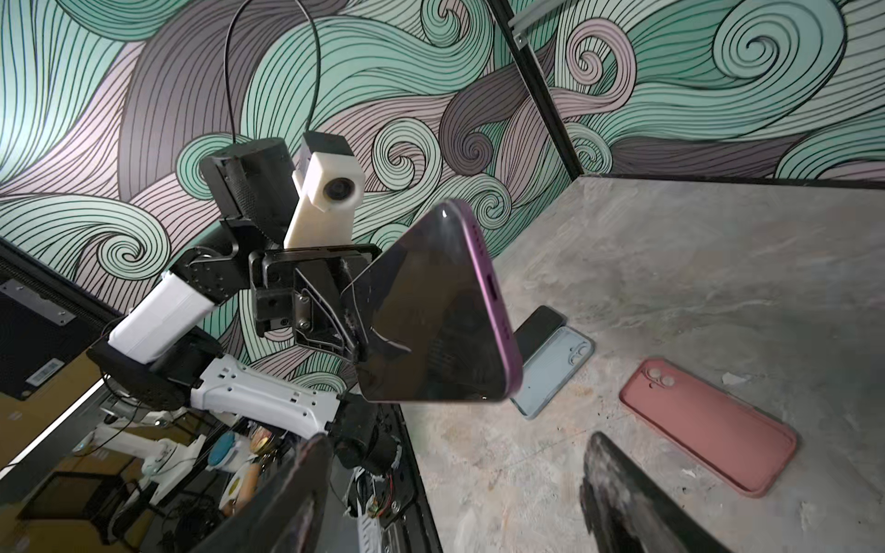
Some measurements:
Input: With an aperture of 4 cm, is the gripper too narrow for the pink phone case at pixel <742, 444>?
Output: Yes
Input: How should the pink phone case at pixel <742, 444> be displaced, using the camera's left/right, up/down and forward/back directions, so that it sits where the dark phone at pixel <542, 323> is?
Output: 12.8 cm left, 7.4 cm up, 25.8 cm forward
